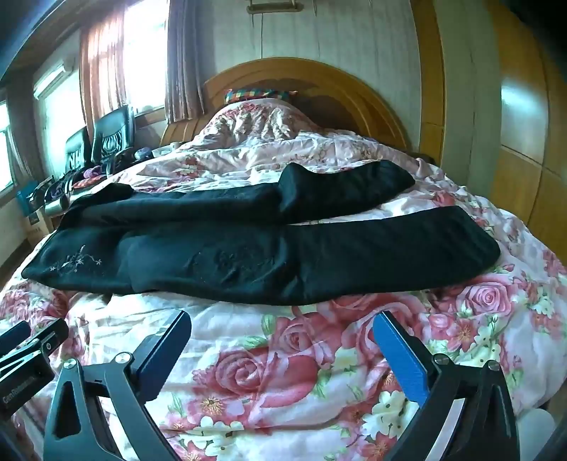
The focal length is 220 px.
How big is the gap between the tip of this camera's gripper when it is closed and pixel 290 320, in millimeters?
76

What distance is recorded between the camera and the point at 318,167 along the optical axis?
0.572 metres

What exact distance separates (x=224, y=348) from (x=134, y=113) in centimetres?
239.3

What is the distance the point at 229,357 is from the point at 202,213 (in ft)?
0.894

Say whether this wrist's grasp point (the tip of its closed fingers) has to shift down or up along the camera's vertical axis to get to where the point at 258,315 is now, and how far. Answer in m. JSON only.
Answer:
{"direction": "down", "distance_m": 0.028}

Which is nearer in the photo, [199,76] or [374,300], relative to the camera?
[374,300]

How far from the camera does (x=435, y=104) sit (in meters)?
1.267

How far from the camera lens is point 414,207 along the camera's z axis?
347 millimetres

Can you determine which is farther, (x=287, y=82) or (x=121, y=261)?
(x=287, y=82)

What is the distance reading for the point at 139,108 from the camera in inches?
58.23

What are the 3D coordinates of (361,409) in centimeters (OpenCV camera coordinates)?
(6.9, 13.9, 14.1)

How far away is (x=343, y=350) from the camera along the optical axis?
0.177 meters

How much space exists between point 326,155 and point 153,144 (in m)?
1.844

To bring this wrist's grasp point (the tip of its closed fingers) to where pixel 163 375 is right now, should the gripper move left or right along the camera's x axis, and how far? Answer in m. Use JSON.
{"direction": "left", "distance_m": 0.050}

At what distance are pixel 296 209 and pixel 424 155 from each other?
1.932 m

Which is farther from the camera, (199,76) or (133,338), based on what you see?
(199,76)

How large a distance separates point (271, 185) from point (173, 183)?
13.16 inches

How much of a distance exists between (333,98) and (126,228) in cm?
182.1

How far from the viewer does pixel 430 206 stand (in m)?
0.346

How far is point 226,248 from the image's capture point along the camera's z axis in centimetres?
31.3

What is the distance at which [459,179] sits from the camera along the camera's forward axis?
44.65 inches

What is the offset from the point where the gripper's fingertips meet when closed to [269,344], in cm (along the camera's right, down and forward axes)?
(-1.1, 4.9, 5.1)

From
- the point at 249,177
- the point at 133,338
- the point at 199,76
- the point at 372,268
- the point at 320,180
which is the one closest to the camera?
the point at 133,338

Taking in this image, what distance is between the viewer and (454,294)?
0.203 m

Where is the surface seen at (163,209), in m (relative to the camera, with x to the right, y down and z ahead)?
(-0.225, -0.073, 0.368)

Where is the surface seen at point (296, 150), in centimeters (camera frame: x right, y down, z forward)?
(4.9, -31.8, 66.7)

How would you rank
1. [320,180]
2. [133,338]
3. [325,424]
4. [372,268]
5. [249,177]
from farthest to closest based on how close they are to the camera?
1. [249,177]
2. [320,180]
3. [372,268]
4. [133,338]
5. [325,424]
